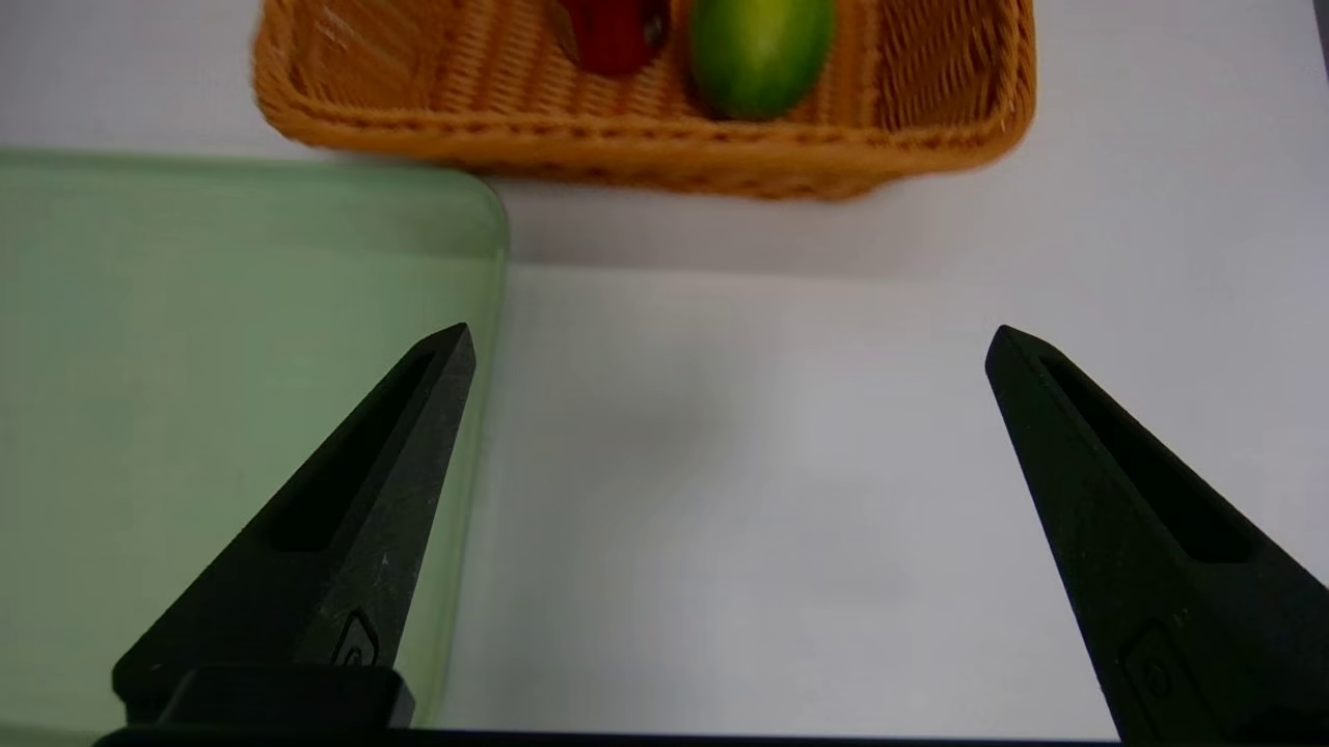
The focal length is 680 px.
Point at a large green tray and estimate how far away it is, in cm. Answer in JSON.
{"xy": [223, 286], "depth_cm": 32.5}
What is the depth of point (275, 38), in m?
0.258
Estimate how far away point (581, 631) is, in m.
0.282
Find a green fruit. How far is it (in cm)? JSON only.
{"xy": [759, 37], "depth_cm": 27.4}
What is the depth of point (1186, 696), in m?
0.069
